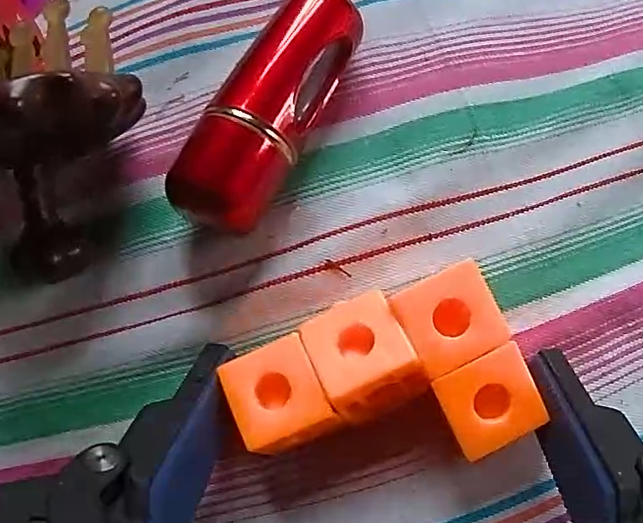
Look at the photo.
Query: Find the depth of the red lipstick-like case at <267, 113>. (in cm)
Result: 12.0
Query: distance camera the brown comb-like toy at <38, 117>
(in cm)
Result: 9.7
Query: Depth estimate for the surface at <252, 277>, please. (in cm)
Result: 13.0
Query: Depth ordering question: the surface at <434, 155> in front of the orange linked cubes at <385, 371> relative to the camera?
Result: no
